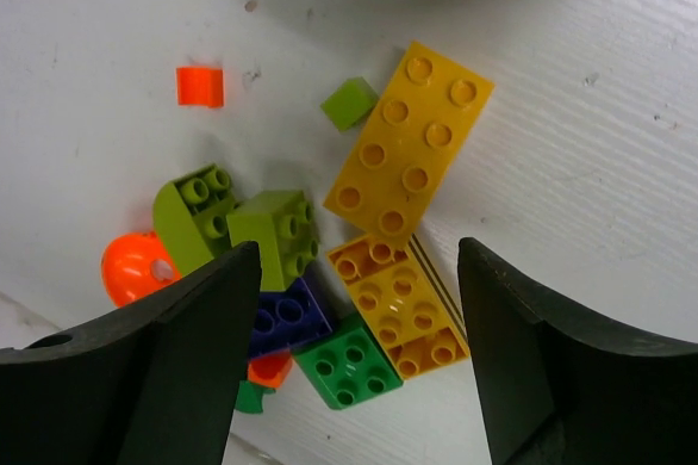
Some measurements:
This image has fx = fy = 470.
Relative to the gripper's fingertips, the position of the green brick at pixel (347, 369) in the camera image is lower.
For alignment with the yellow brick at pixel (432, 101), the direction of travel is right.
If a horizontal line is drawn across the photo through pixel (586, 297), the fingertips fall above it.
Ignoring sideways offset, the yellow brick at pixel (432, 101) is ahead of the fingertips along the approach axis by 0.04 m.
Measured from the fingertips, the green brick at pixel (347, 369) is 0.07 m away.
